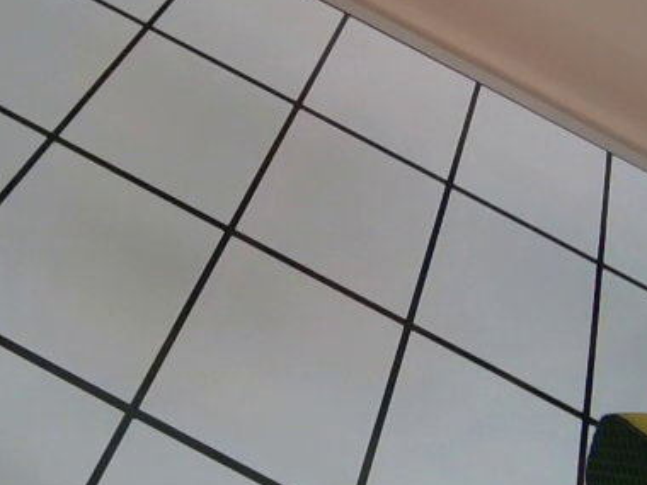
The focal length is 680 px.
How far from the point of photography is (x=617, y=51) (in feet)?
1.492

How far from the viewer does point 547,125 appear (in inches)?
18.17

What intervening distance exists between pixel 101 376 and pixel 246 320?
0.228 feet

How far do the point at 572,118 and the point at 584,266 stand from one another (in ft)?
0.401

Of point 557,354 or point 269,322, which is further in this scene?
point 557,354

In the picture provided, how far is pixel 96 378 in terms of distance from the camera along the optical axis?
273 mm

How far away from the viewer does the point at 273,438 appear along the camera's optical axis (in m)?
0.289

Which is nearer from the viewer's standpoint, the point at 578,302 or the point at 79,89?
the point at 79,89

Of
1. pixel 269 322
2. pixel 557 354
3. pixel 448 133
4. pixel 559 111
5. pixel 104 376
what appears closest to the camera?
pixel 104 376

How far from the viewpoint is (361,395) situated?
0.313 meters

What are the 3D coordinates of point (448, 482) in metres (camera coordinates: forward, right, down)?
(0.308, 0.054, 0.105)

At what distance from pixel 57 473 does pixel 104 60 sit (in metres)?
0.216

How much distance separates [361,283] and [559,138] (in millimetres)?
199

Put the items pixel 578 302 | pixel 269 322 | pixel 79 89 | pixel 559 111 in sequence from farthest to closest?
pixel 559 111, pixel 578 302, pixel 79 89, pixel 269 322

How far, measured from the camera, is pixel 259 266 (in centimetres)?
32.7

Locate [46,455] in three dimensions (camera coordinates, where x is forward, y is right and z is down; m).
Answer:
(0.252, -0.106, 0.081)

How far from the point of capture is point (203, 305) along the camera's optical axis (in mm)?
306

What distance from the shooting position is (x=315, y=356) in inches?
12.39

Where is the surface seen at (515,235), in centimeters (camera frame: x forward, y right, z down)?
(39.8, 10.9, -0.4)

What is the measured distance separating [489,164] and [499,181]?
0.013m

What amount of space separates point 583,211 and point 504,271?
0.274ft

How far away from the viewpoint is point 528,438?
0.335 m

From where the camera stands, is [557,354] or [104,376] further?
[557,354]
